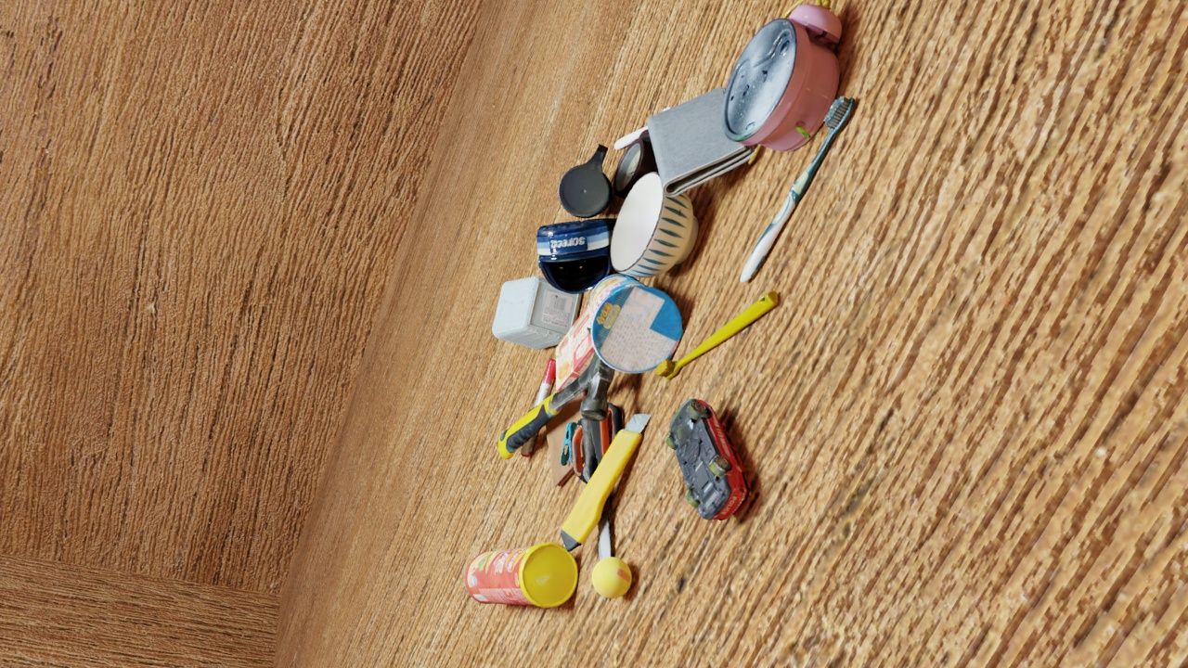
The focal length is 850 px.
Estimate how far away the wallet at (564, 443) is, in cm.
109.1
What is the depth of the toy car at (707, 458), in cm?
75.1
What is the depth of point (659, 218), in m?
0.915
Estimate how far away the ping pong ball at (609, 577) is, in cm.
85.8
